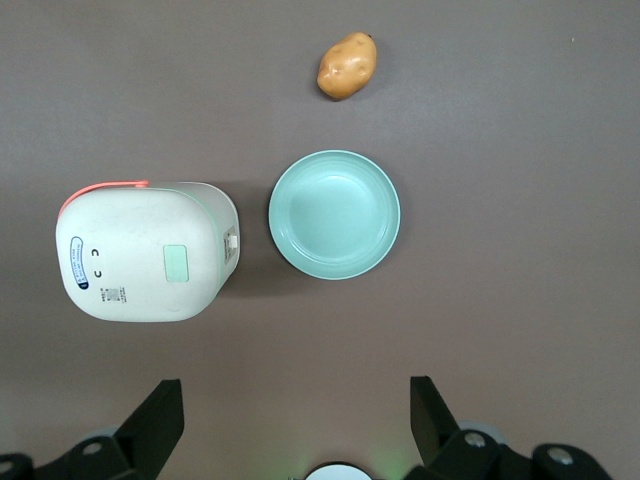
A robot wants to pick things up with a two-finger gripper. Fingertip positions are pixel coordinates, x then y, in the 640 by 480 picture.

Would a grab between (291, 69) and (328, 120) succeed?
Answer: No

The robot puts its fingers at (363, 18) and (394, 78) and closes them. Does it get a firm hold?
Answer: No

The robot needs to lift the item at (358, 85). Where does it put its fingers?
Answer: [[330, 40], [363, 96]]

